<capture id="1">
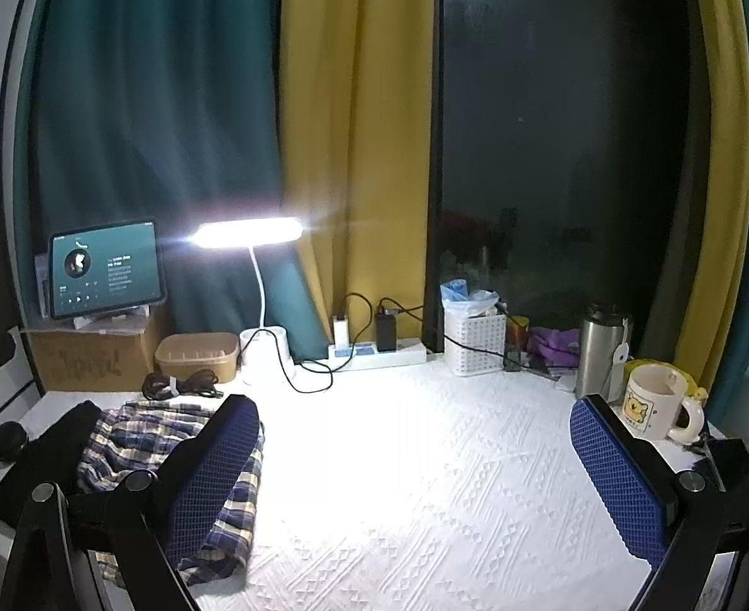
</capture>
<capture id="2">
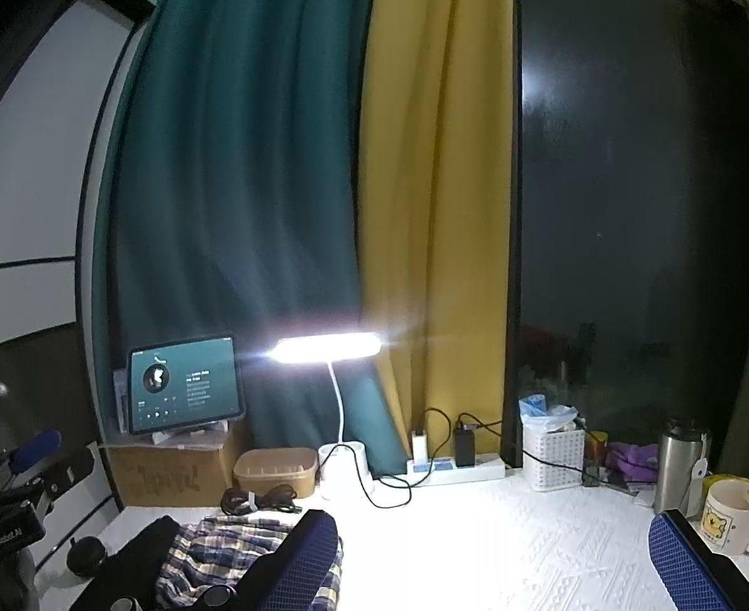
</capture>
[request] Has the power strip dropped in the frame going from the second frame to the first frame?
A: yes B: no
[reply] B
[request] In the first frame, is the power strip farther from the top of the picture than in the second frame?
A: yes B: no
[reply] B
